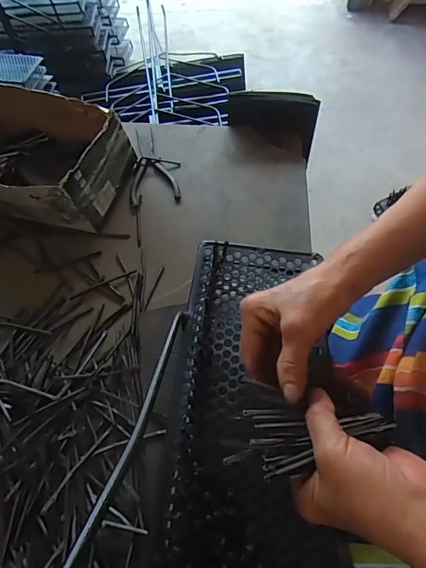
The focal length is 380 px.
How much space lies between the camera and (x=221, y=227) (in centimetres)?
57.0

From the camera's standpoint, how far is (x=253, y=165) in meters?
0.628

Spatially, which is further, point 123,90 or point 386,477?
point 123,90

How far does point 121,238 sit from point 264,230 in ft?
0.717

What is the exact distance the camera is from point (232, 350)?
392 mm

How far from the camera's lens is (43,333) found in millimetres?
509

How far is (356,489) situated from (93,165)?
48.8 cm

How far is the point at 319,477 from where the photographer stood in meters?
0.271

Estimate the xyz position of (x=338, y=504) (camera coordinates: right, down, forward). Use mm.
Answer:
(81, 141, 260)

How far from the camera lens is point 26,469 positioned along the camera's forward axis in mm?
428

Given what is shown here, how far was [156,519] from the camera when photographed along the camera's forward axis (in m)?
0.384

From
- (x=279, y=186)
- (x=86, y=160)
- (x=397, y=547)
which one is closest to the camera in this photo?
(x=397, y=547)

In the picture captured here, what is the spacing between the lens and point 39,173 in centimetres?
62.0

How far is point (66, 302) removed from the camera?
534 mm

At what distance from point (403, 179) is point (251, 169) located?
35.97 inches

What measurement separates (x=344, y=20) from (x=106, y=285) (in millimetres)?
2019

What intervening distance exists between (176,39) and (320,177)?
1.347 m

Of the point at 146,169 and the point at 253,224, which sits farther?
the point at 146,169

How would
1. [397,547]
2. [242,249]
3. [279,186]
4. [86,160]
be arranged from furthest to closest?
[279,186] → [86,160] → [242,249] → [397,547]

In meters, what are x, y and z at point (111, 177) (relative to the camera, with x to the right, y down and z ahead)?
(-0.160, -0.168, 0.585)

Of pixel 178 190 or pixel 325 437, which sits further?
pixel 178 190

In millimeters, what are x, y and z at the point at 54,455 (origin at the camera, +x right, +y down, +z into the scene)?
(-170, 182, 430)

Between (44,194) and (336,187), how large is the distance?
3.427ft
